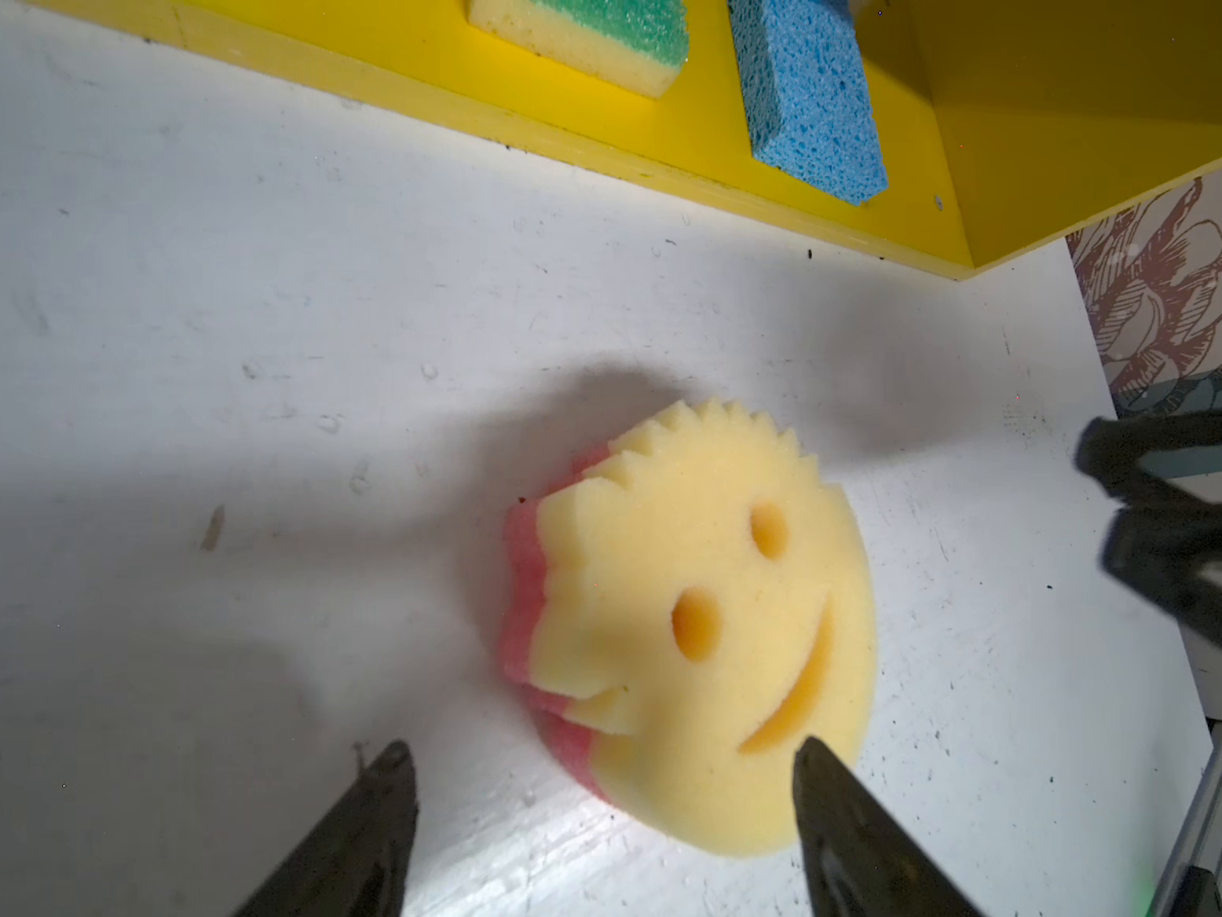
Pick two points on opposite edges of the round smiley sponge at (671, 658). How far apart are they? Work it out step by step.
Physical size ~ 10.5 cm
Edges: (542, 736), (861, 546)
Size in the image = sqrt((861 - 542)**2 + (736 - 546)**2) = 371 px
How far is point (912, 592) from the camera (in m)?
0.243
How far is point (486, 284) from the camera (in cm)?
15.1
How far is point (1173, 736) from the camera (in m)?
0.403
